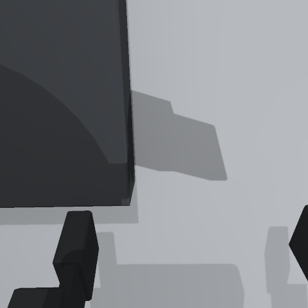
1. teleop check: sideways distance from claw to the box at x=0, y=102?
Left: 7.5 centimeters.
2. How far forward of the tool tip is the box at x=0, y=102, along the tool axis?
2.3 centimeters.
